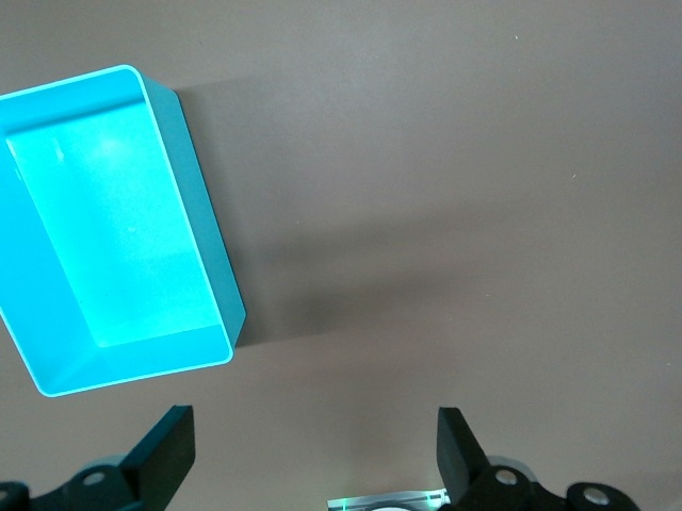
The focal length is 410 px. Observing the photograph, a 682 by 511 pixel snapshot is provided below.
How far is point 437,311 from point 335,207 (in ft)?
0.646

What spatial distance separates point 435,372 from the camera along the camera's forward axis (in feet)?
1.919

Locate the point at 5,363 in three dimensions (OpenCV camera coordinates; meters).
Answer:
(-0.486, 0.149, 0.589)

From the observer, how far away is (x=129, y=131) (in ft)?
1.625

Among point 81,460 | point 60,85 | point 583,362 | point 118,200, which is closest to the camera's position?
point 60,85

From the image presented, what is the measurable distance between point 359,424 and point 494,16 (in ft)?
1.828

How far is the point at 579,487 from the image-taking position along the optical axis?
0.327 ft

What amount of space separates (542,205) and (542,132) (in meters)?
0.089

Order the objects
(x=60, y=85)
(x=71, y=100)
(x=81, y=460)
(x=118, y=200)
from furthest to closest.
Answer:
(x=81, y=460), (x=118, y=200), (x=71, y=100), (x=60, y=85)

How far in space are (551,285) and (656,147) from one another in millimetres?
205

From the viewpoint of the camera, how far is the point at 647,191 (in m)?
0.507

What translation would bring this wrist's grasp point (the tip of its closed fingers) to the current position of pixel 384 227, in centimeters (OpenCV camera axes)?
(6.1, -10.4, 36.0)

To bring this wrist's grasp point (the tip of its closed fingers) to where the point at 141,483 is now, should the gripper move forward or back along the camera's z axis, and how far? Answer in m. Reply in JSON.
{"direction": "back", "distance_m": 0.052}

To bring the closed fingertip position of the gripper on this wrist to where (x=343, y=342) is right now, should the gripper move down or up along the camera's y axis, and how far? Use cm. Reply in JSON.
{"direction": "down", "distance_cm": 5.2}

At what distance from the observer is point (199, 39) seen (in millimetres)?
464

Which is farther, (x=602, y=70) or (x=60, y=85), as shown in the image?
(x=602, y=70)

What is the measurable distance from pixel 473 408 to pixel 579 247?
270mm

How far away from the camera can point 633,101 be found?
477 millimetres

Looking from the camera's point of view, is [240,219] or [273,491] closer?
[240,219]

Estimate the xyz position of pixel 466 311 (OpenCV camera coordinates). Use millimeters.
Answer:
(165, 69, 557)

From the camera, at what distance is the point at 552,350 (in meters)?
0.573

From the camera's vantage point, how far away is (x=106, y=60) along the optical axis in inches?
18.55

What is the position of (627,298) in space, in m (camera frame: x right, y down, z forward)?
(0.379, 0.052, 0.549)

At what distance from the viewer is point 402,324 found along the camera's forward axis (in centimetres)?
56.4

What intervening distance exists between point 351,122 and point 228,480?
56.7 centimetres

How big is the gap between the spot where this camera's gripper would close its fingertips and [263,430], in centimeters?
50.6

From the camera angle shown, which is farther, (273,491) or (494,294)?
(273,491)
